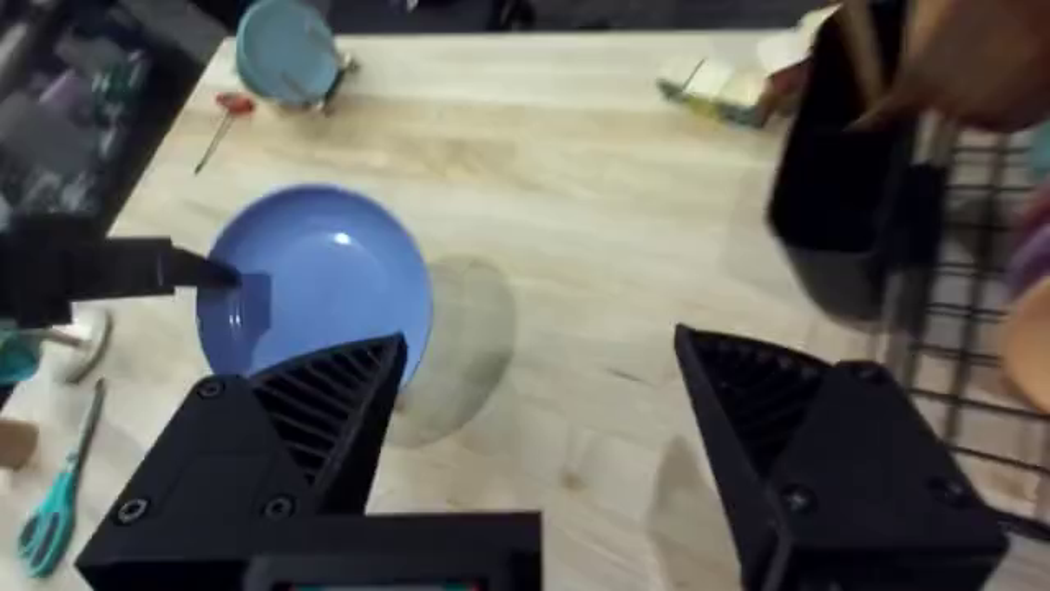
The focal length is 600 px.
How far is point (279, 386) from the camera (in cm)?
15.6
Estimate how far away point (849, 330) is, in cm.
38.7
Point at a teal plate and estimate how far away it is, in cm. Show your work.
Pixel: (289, 48)
Edge pixels: (237, 51), (335, 51)
Size in pixels = 335 - 237 = 98 px
Physical size ≈ 11.2 cm
Depth = focal length * physical size / size in pixels = 600 * 11.2 / 98 = 68.6 cm
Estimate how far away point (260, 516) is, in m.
0.110
